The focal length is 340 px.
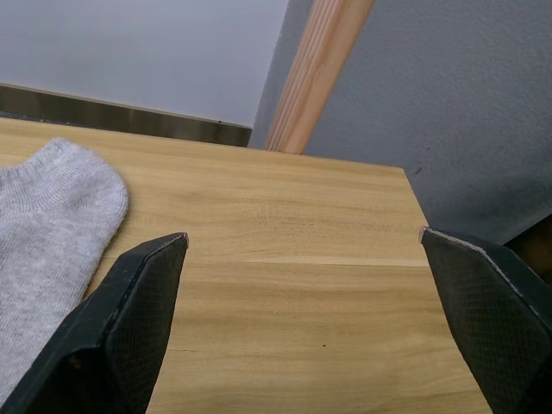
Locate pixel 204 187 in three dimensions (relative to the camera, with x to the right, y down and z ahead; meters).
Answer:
(-0.045, -0.011, 0.209)

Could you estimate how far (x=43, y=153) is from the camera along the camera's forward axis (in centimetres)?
18.7

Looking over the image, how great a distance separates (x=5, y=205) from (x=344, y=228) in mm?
188

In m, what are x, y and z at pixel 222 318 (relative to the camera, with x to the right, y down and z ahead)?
(-0.026, 0.055, 0.162)

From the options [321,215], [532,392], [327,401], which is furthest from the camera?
[321,215]

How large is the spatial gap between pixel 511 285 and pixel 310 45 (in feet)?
0.657

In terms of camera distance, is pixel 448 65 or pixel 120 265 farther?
pixel 448 65

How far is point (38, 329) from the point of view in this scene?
13.3 cm

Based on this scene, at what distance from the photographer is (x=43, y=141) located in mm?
197

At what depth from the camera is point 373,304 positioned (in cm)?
18.9

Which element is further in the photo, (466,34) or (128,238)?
(466,34)

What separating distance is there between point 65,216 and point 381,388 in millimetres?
179

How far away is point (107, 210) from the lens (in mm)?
177

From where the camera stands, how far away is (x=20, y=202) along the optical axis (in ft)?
0.546

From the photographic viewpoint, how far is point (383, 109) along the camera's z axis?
2.009 ft

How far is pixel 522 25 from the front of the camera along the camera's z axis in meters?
0.482

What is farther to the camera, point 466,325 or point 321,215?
point 321,215

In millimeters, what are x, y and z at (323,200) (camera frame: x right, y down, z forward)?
(32, -3, 232)

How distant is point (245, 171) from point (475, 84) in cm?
51.6

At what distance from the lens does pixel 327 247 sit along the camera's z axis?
0.676 ft

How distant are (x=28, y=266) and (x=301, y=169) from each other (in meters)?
0.171

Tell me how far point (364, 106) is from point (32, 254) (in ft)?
1.909

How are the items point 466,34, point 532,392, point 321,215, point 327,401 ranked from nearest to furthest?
point 532,392 → point 327,401 → point 321,215 → point 466,34
